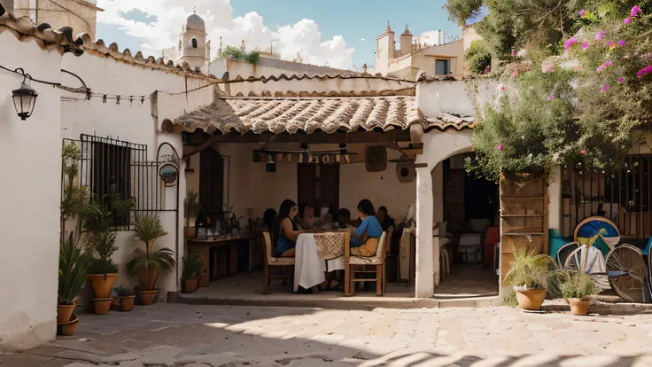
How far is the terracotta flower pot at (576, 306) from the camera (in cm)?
857.8
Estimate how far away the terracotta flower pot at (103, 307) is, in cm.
876.6
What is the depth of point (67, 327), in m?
7.15
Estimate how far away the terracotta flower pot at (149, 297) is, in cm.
979.7
